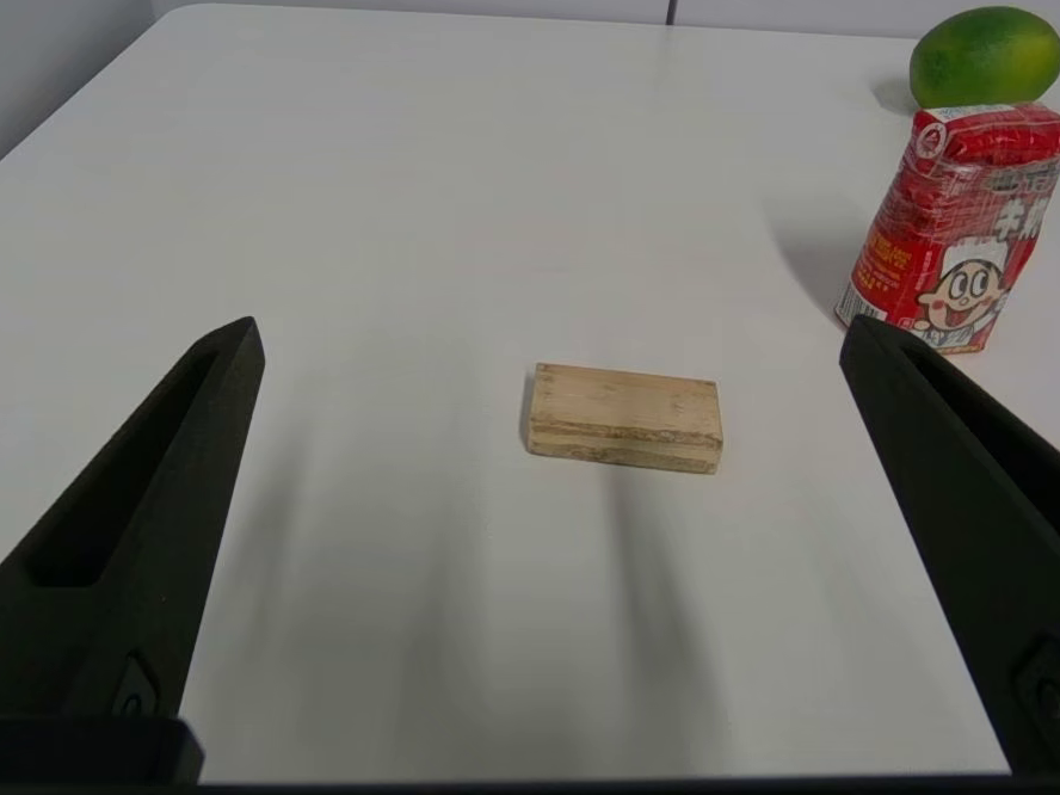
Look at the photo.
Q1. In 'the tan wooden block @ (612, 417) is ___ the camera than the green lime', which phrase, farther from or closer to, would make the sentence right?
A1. closer to

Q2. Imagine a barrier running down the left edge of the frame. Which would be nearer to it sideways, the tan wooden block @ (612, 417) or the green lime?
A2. the tan wooden block

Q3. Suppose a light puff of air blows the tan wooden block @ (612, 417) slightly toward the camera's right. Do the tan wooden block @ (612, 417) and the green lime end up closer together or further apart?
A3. closer together

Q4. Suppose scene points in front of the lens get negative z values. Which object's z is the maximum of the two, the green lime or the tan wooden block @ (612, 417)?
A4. the tan wooden block

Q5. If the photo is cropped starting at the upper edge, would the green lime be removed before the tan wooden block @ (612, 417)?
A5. yes

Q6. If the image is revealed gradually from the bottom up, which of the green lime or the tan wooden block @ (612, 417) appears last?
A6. the green lime

